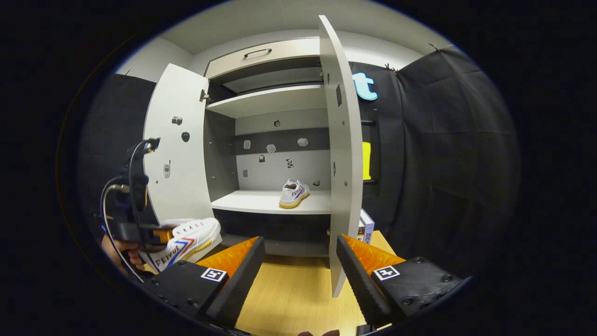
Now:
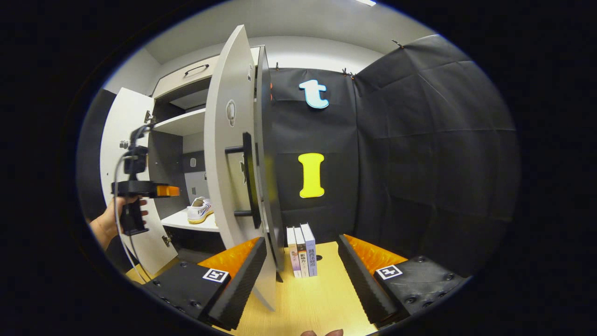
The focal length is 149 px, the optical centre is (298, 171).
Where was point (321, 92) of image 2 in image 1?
[369, 85]
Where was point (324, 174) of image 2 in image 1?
[373, 163]
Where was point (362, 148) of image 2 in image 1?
[407, 140]
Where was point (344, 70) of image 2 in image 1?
[387, 65]
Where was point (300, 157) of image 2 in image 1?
hidden
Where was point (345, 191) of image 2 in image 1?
[390, 182]
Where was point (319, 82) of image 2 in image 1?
[366, 75]
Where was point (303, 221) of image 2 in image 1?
hidden
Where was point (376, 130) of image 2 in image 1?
[421, 125]
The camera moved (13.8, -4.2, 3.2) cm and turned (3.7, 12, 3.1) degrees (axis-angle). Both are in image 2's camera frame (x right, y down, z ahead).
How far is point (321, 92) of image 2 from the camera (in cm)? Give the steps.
In image 1: (369, 85)
Lens distortion: too large to triangulate
Depth: about 97.4 cm
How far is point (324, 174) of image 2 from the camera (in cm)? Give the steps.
In image 1: (373, 163)
Lens distortion: too large to triangulate
Depth: about 100.8 cm
